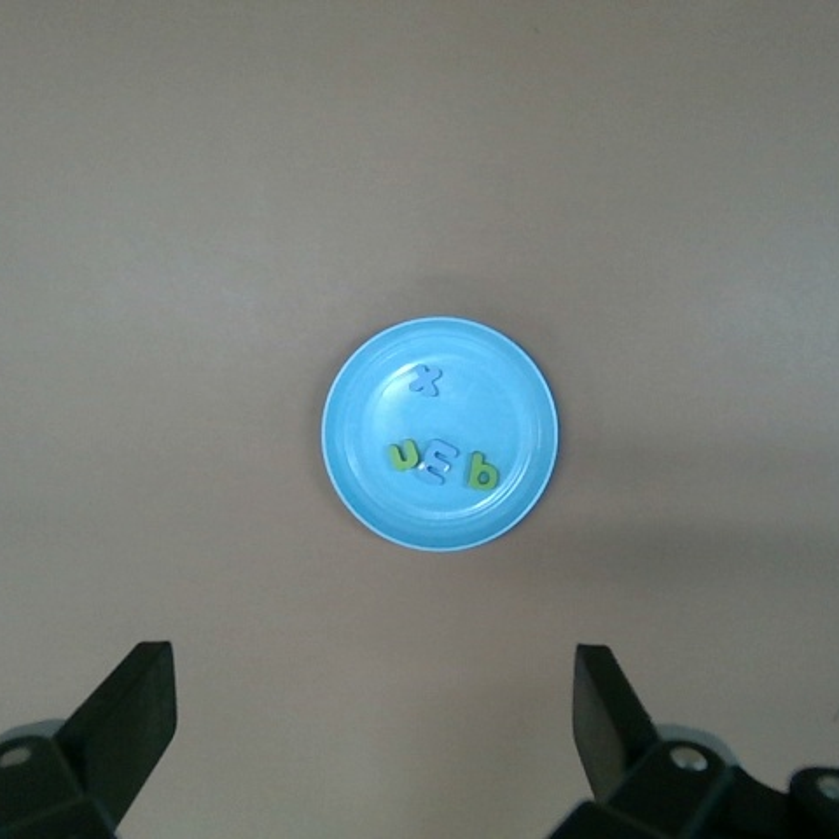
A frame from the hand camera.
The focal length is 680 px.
Does a 30 cm opening suffice to grasp the blue plate across its width? Return a boolean. True
